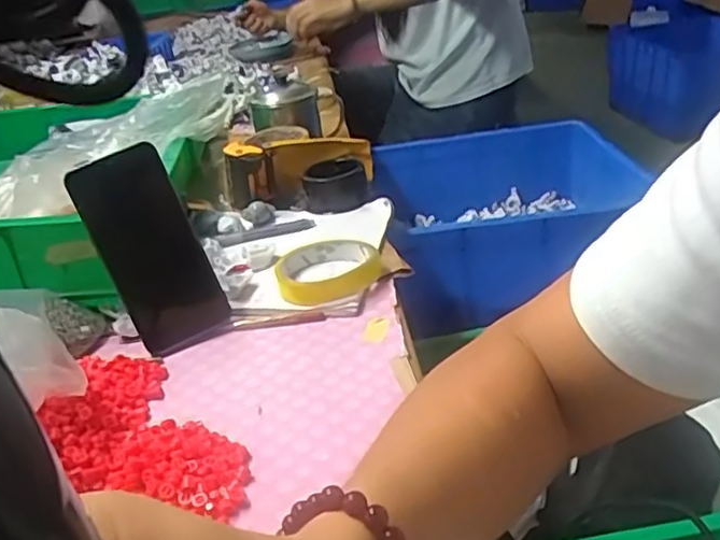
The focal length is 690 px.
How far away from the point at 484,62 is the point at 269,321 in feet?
4.138

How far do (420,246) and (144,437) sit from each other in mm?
679

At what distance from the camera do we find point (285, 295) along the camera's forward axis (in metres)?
0.603

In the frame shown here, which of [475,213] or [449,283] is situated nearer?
[449,283]

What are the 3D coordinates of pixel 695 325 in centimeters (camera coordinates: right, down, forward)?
(12.7, 2.1, 26.6)

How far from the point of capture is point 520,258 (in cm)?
111.5

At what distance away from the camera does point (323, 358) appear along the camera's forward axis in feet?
1.749

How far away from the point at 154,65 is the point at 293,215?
68.1cm

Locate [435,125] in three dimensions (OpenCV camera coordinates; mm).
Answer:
(168, -324, 1547)

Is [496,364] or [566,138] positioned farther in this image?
[566,138]

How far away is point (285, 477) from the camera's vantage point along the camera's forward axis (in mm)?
428

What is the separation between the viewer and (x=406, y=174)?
58.85 inches

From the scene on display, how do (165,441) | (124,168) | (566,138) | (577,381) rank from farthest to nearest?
(566,138) → (124,168) → (165,441) → (577,381)

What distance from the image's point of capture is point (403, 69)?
69.00 inches

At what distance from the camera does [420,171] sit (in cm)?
150.0

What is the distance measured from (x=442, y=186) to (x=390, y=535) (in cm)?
132.9

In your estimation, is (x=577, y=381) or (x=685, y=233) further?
(x=577, y=381)

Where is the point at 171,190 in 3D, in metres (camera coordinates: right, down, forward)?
(-0.170, -0.071, 0.612)

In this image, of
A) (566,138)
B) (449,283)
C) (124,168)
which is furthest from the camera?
(566,138)

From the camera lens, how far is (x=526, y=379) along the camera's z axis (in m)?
0.306

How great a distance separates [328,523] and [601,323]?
0.484 feet

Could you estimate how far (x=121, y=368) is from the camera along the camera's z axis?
1.771 feet

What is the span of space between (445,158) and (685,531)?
1.001m
